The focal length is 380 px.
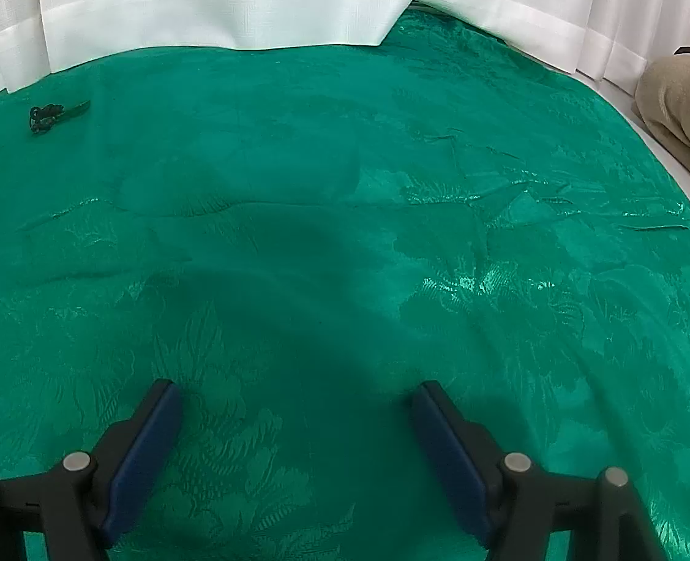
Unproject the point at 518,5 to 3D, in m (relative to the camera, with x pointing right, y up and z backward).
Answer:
(0.288, 0.420, -0.422)

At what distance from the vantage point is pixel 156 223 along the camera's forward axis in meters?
0.156

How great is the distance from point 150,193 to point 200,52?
9.91 inches

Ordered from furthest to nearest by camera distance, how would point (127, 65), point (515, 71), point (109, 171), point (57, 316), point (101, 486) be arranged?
point (515, 71) → point (127, 65) → point (109, 171) → point (57, 316) → point (101, 486)

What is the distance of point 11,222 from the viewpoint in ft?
0.489

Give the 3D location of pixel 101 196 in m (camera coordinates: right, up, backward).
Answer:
(-0.127, 0.045, -0.165)

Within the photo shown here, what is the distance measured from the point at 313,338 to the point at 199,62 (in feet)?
1.031

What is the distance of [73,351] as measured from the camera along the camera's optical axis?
0.110 metres

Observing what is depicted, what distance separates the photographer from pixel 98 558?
4.0cm

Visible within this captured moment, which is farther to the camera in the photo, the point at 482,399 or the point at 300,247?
the point at 300,247

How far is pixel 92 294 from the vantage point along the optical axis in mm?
127

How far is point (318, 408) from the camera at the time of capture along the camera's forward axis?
4.44 inches

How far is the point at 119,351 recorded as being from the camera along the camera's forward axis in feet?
0.375

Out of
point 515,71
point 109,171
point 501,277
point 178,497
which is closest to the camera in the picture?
point 178,497

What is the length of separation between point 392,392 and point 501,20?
1.939 feet

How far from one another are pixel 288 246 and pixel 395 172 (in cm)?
7.9

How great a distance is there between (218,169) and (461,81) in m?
0.256

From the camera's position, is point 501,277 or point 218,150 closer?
point 501,277

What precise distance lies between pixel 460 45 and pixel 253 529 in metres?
0.536

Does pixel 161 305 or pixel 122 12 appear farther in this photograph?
pixel 122 12

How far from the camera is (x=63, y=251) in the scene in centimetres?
13.9

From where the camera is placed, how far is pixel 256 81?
0.877ft

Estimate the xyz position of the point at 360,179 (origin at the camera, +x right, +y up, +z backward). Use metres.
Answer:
(0.009, 0.052, -0.189)
